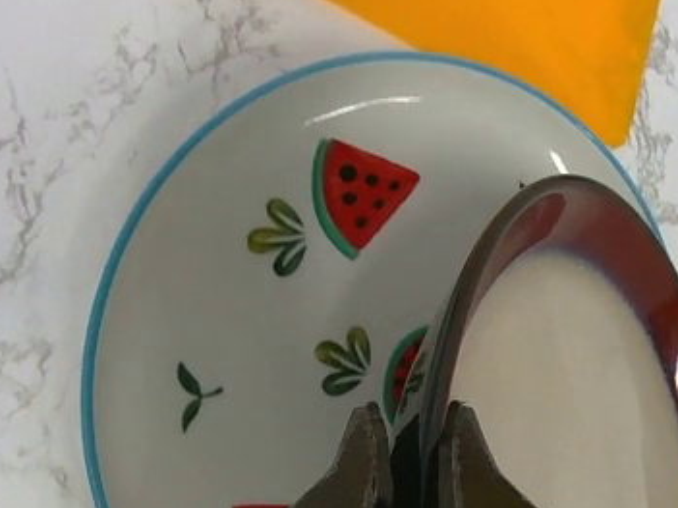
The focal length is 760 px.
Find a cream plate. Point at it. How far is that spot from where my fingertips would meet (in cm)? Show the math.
Where the fingertips would meet: at (421, 428), depth ≈ 14.9 cm
Cream plate: at (288, 257), depth ≈ 22.5 cm
Ahead = object depth - fingertip depth = 22.5 - 14.9 = 7.6 cm
Right of the fingertips ≈ -4.0 cm
Down from the fingertips ≈ -4.1 cm
Distance = √(ahead² + right² + down²) = √(7.6² + (-4.0)² + (-4.1)²) = 9.5 cm
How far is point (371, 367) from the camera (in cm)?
23.6
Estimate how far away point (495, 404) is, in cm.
17.8
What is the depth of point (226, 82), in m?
0.221
